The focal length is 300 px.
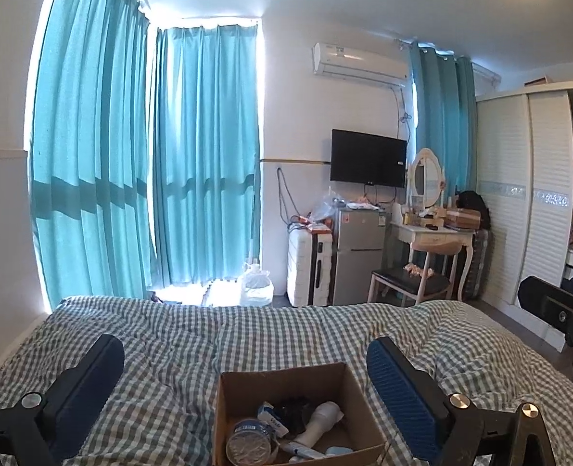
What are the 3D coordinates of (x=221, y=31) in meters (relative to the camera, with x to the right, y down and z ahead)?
(-0.506, -1.828, 2.171)

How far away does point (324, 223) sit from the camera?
2301 mm

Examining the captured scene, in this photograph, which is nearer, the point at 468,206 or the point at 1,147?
the point at 1,147

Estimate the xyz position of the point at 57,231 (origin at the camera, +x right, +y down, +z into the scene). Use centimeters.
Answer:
(-96.1, -2.5, 97.7)

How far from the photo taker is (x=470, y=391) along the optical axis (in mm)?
423

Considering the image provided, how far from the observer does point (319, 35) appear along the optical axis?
7.335ft

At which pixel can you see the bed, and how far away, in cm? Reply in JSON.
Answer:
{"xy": [170, 357], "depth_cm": 57.0}

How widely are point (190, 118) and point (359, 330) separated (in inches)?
87.59

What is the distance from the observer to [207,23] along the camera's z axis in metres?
2.12

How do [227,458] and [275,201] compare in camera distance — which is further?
[275,201]

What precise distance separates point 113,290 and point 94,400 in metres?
1.72

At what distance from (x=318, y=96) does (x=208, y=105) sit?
940 mm

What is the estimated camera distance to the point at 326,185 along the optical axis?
2.48 m

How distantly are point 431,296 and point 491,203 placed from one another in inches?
63.44

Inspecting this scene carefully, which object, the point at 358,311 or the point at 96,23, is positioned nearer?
the point at 358,311

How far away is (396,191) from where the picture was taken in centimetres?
257.8

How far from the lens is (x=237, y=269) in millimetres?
2615

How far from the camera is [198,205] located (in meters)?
2.43
